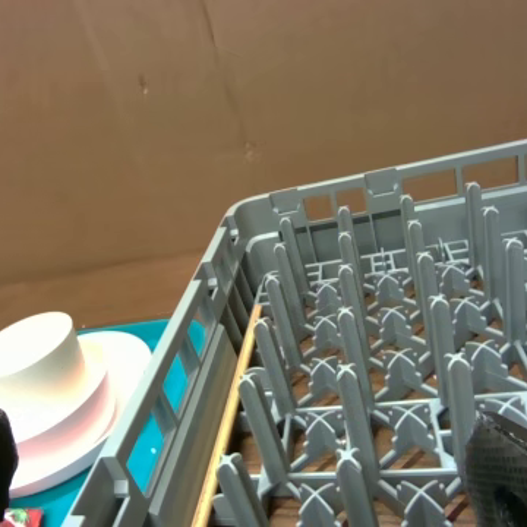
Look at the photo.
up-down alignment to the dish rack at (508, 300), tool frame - down: 9 cm
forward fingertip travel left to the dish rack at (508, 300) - 21 cm
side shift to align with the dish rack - right: 18 cm
